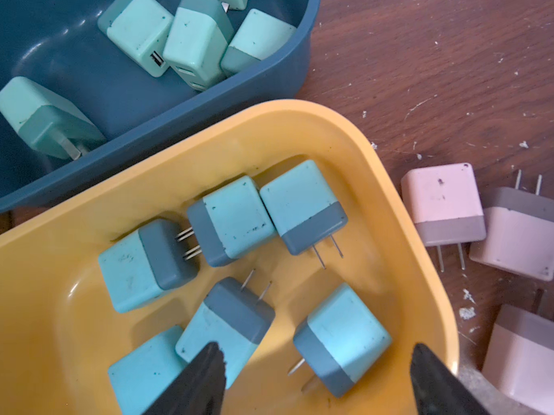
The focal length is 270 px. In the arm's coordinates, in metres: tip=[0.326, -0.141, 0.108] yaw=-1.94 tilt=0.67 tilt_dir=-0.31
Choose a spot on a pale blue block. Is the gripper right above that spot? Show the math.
Pale blue block: at (342, 322)
Spot straight below the gripper: (317, 311)
Gap right in the image ≈ 0.015 m
Gap up in the image ≈ -0.005 m
Image right, in the arm's axes = (cos(yaw), sin(yaw)) = (cos(-1.94), sin(-1.94)) = (-0.361, -0.933)
Image up, in the arm's axes = (-sin(yaw), cos(yaw)) = (0.933, -0.361)
Move = gap right × image right + gap up × image up = 0.015 × (-0.361, -0.933) + (-0.005) × (0.933, -0.361) = (-0.010, -0.012) m
Target = tip + move = (0.326, -0.141) + (-0.010, -0.012) = (0.316, -0.153) m
Distance to move = √((-0.010)² + (-0.012)²) = 0.016 m
Lined up (within 0.02 m)? 0.016 < 0.02, so yes
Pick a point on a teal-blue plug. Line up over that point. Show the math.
Teal-blue plug: at (305, 210)
Spot straight below the gripper: (317, 311)
Gap right in the image ≈ -0.007 m
Gap up in the image ≈ 0.054 m
Image right, in the arm's axes = (cos(yaw), sin(yaw)) = (cos(-1.94), sin(-1.94)) = (-0.361, -0.933)
Image up, in the arm's axes = (-sin(yaw), cos(yaw)) = (0.933, -0.361)
Move = gap right × image right + gap up × image up = -0.007 × (-0.361, -0.933) + 0.054 × (0.933, -0.361) = (0.053, -0.013) m
Target = tip + move = (0.326, -0.141) + (0.053, -0.013) = (0.379, -0.154) m
Distance to move = √(0.053² + (-0.013)²) = 0.055 m
Lined up to begin with (within 0.02 m)? 0.055 ≥ 0.02, so no
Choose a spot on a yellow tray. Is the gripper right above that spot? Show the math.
Yellow tray: at (27, 330)
Spot straight below the gripper: (317, 311)
Gap right in the image ≈ -0.185 m
Gap up in the image ≈ -0.014 m
Image right, in the arm's axes = (cos(yaw), sin(yaw)) = (cos(-1.94), sin(-1.94)) = (-0.361, -0.933)
Image up, in the arm's axes = (-sin(yaw), cos(yaw)) = (0.933, -0.361)
Move = gap right × image right + gap up × image up = -0.185 × (-0.361, -0.933) + (-0.014) × (0.933, -0.361) = (0.054, 0.178) m
Target = tip + move = (0.326, -0.141) + (0.054, 0.178) = (0.380, 0.037) m
Distance to move = √(0.054² + 0.178²) = 0.186 m
Lined up (within 0.02 m)? 0.186 ≥ 0.02, so no
